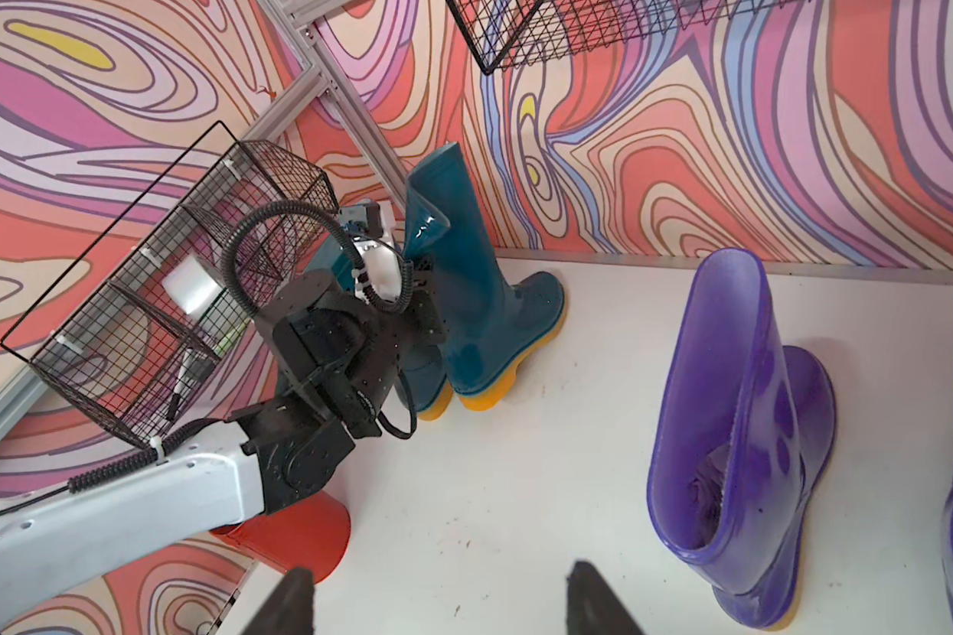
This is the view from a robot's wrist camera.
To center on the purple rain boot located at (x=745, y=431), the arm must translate right.
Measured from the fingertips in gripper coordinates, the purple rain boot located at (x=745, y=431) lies 5.9 inches right, 3.2 inches down and 5.6 inches forward.
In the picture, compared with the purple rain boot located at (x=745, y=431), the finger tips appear lower.
